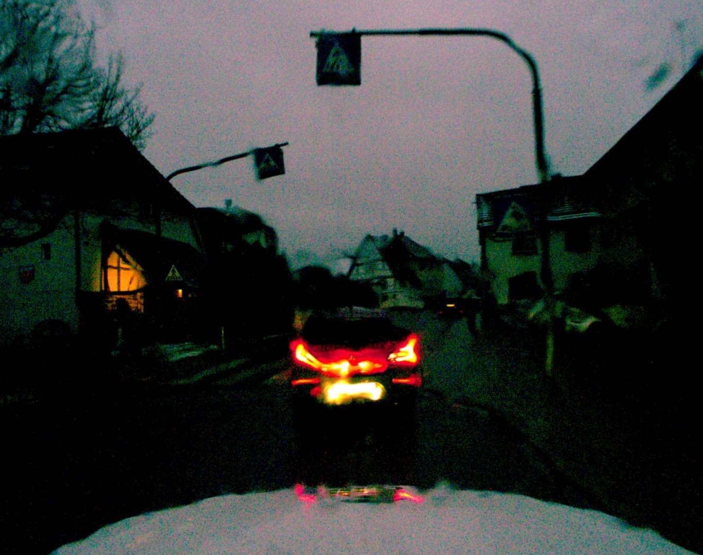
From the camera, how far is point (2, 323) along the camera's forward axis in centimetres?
2154

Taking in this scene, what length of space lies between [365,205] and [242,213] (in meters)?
51.3

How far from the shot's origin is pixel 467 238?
9.10 m

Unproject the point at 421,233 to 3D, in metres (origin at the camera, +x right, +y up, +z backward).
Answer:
(1.27, 0.76, -9.04)

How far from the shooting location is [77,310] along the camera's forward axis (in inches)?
820

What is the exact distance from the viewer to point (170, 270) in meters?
17.7

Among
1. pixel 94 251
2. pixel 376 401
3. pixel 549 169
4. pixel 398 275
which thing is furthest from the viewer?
pixel 398 275

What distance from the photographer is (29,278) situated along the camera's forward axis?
21.4m

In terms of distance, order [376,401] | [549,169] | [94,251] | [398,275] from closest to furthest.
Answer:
[376,401]
[549,169]
[94,251]
[398,275]

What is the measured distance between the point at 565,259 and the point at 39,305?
28.5m

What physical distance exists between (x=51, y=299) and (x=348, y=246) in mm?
19147

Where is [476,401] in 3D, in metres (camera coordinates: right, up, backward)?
(1.86, -1.79, -7.46)

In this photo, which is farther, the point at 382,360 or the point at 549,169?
the point at 549,169

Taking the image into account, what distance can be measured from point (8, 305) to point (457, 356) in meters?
18.9

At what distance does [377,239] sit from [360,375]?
70.2 metres

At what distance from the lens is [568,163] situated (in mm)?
8735

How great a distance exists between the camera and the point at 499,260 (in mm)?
33541

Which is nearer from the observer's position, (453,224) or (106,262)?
(453,224)

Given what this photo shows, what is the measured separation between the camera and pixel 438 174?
9154 millimetres

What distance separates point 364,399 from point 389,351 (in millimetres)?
675

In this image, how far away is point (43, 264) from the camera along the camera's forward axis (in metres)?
21.2

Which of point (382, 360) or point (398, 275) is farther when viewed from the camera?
point (398, 275)

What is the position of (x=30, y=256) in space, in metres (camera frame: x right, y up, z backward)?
(-13.22, 0.83, -21.48)
